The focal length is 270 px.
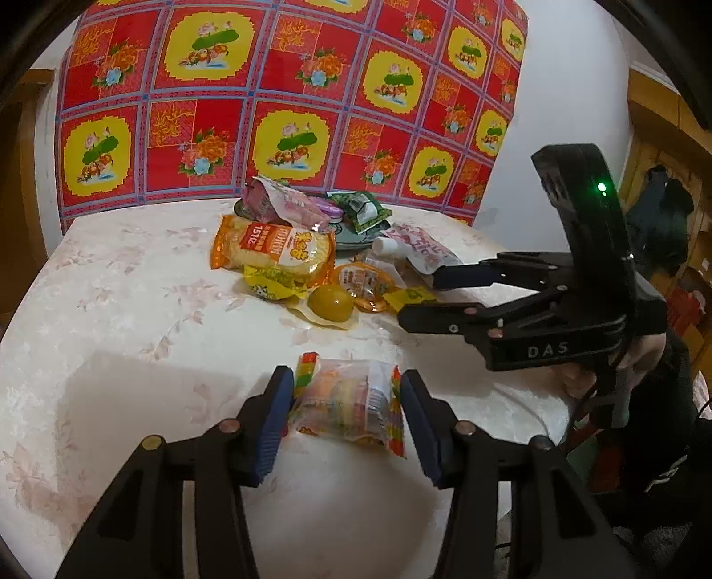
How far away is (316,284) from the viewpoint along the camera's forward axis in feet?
0.622

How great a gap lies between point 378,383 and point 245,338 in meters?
0.079

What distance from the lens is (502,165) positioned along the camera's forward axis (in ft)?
1.845

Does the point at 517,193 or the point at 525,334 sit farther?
the point at 517,193

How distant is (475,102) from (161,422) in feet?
2.207

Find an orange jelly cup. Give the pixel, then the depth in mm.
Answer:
(366, 280), 195 mm

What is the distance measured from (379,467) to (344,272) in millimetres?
132

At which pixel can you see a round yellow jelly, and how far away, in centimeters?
[330, 303], 16.9 centimeters

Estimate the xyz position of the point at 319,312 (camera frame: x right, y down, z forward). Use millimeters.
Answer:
(-16, 5, 169)

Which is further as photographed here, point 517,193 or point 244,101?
point 517,193

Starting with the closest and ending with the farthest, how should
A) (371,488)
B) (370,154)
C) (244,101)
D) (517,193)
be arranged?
(371,488) < (244,101) < (370,154) < (517,193)

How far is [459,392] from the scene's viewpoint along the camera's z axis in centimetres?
14.8

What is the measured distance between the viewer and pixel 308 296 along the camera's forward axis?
0.589 feet

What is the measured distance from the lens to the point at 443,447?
0.068 metres

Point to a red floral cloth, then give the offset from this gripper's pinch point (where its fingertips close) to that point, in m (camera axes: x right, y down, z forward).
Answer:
[289, 98], offset (-0.079, -0.324, 0.165)

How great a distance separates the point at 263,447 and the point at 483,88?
0.673 metres

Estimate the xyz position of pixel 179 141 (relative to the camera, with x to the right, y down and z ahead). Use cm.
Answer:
(-22.2, -21.7, 26.4)

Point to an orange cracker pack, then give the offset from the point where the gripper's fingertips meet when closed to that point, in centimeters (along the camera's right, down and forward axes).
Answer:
[276,249], offset (-4.9, -7.3, 5.5)

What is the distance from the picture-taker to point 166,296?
0.509 ft

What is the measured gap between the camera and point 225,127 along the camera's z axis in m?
0.285

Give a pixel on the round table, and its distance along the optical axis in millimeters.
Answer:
[133,289], 151 millimeters

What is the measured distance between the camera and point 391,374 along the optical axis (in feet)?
0.401
